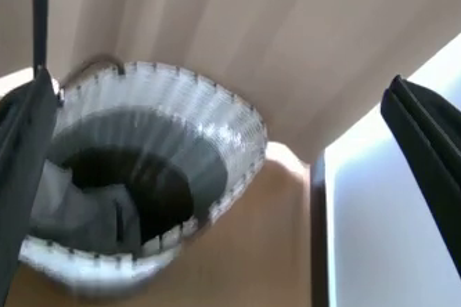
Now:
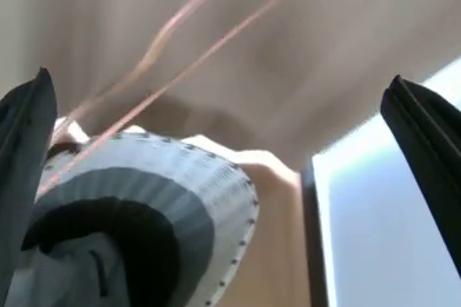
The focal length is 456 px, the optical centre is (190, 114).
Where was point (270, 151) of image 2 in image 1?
[284, 143]
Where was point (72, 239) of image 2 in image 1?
[97, 189]
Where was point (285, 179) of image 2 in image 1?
[296, 173]
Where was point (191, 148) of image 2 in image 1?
[215, 85]
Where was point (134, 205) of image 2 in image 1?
[157, 158]
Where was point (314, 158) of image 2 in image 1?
[325, 151]
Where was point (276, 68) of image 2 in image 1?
[292, 50]
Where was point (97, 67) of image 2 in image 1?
[138, 32]
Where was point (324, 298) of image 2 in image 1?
[325, 277]
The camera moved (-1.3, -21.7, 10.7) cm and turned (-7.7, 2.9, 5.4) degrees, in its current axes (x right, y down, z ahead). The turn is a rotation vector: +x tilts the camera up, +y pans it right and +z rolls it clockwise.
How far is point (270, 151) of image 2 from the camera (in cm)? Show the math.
Same point in image 1: (284, 143)
Lens distortion: small
Corrected for the turn = (284, 143) rotated by (7.7, -2.9, -5.4) degrees = (260, 74)
Disparity in y = 74 - 151 = -77 px
Pixels from centre = 74 - 114 = -40 px
Depth = (focal length * move down - pixels from centre * move ahead) / disparity = (456 * (-21.7) - (-40) * 10.7) / (-77) = (-9895.2 - (-428)) / (-77) = -9467.2 / (-77) = 123.0 cm
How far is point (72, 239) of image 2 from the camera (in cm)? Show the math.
Same point in image 1: (97, 189)
Lens distortion: small
Corrected for the turn = (97, 189) rotated by (7.7, -2.9, -5.4) degrees = (79, 137)
Disparity in y = 137 - 239 = -102 px
Pixels from centre = 137 - 114 = 23 px
Depth = (focal length * move down - pixels from centre * move ahead) / disparity = (456 * (-21.7) - 23 * 10.7) / (-102) = (-9895.2 - 246.1) / (-102) = -10141.3 / (-102) = 99.4 cm
